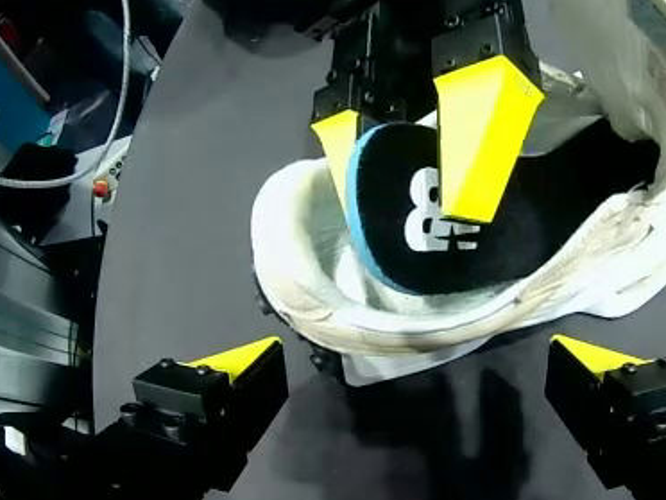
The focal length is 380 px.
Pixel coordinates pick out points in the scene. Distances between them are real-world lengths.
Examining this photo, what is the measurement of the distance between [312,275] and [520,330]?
133 millimetres

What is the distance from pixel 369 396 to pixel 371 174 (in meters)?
0.139

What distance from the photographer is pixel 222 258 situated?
0.249 meters

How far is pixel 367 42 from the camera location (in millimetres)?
117

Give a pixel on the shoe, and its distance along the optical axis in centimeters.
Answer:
[643,31], 6.6 centimeters

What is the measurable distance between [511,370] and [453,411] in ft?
0.124

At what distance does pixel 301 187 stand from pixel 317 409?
0.134m

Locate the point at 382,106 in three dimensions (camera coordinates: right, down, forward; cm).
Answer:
(1.5, -4.8, 12.0)

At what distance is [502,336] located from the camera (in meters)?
0.186

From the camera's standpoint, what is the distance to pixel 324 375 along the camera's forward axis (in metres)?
0.205

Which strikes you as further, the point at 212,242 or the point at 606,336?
the point at 212,242

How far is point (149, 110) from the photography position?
0.335 m

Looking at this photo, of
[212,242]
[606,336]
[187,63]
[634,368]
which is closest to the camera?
[634,368]

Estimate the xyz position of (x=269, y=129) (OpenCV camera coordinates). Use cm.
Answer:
(-5.1, -9.0, 27.9)

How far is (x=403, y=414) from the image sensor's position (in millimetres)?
187

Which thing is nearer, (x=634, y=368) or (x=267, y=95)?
(x=634, y=368)

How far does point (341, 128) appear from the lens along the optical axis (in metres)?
0.115

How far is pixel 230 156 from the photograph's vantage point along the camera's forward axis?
0.917 ft
